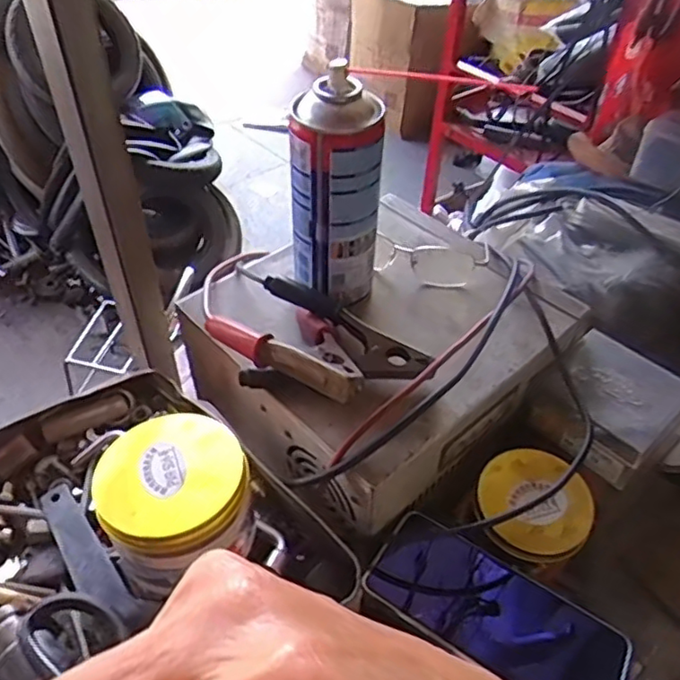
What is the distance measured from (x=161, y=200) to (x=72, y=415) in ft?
5.258

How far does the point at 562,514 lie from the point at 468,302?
17.9 centimetres

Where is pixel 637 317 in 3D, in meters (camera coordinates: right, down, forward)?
(0.290, -0.022, 0.612)

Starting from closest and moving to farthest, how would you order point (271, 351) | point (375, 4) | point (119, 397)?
point (271, 351) → point (119, 397) → point (375, 4)

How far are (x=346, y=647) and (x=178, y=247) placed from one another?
198.2cm

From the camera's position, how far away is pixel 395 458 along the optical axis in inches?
16.01

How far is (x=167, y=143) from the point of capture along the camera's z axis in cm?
190.7

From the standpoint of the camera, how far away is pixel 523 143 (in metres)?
1.022

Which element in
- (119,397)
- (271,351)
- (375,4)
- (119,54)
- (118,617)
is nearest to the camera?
(118,617)

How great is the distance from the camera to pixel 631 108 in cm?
79.0

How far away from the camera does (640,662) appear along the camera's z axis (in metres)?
0.498

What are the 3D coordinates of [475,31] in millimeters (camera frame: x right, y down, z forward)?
(519, -1176, 2393)

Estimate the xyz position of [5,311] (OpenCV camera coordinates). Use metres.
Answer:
(-1.046, -0.088, 1.962)

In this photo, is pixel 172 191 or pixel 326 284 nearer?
pixel 326 284

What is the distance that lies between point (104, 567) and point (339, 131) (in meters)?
0.303

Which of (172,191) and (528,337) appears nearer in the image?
(528,337)

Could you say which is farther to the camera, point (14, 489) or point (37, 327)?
point (37, 327)

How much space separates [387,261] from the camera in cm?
53.8

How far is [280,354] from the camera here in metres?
0.408

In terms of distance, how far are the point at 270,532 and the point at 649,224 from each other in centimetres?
51.3

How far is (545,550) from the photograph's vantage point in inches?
16.78

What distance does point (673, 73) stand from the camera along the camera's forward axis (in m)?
0.607

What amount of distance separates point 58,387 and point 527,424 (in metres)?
1.550
